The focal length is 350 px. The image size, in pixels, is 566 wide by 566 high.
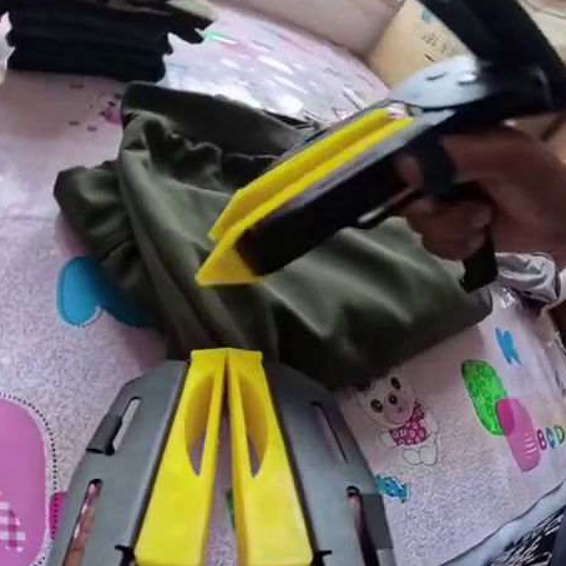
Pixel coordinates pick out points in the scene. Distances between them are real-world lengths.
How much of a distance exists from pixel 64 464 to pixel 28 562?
0.249ft

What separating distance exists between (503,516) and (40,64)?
1037 millimetres

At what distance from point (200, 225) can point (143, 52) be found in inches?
19.42

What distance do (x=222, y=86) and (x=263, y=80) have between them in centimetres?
20.1

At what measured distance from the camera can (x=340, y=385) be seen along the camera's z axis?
313 mm

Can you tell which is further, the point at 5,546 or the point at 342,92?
the point at 342,92

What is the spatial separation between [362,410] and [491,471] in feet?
0.863

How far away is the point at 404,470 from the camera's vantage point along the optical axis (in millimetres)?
334

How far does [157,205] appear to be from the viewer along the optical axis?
285 millimetres

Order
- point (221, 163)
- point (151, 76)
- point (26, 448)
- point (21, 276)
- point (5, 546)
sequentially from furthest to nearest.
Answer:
1. point (151, 76)
2. point (221, 163)
3. point (21, 276)
4. point (26, 448)
5. point (5, 546)

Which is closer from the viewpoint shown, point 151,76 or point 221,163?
point 221,163

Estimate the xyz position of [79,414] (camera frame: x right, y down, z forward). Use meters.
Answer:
(-0.151, 0.094, 0.217)

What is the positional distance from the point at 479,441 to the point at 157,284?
47.5cm

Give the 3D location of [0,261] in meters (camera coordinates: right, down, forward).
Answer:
(-0.257, -0.033, 0.258)

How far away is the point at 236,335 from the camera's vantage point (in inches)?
9.85

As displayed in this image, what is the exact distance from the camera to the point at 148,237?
270 millimetres

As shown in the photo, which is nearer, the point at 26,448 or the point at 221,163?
the point at 26,448

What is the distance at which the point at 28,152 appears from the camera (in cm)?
35.5

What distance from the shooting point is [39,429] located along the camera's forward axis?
19.4 cm

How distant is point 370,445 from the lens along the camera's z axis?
0.332 meters

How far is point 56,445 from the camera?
194 millimetres

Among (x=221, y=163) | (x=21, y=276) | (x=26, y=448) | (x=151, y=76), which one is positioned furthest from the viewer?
(x=151, y=76)

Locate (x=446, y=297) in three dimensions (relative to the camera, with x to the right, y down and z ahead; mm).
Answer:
(203, 10, 417)
